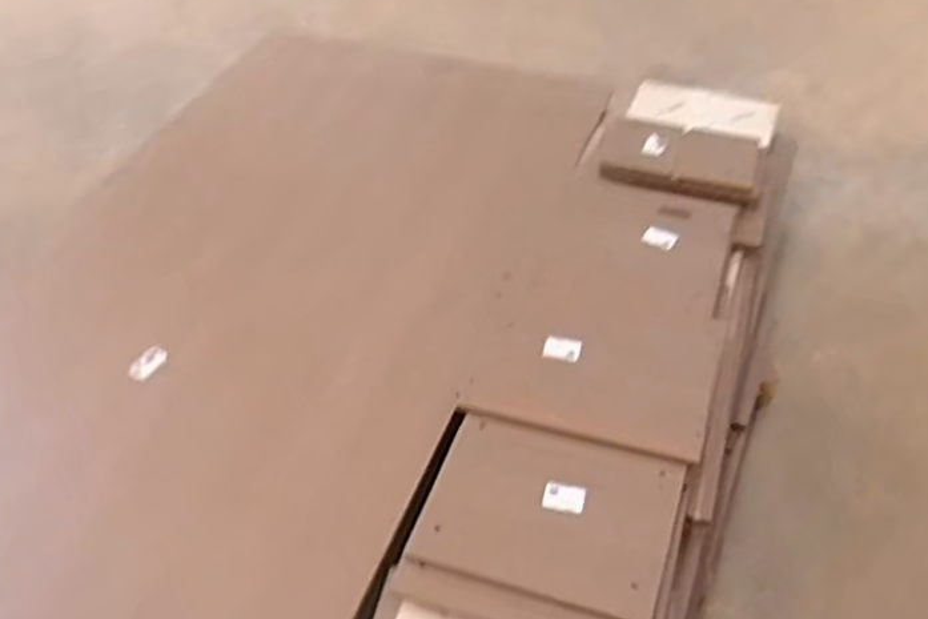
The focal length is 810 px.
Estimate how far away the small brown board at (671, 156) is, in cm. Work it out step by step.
Opposite edges: (600, 145), (761, 175)
Actual size ≈ 33.3 cm
Apparent size = sqrt((761 - 600)^2 + (175 - 145)^2) = 164 px
Distance from the camera = focal length * actual size / apparent size = 810 * 33.3 / 164 = 164.5 cm
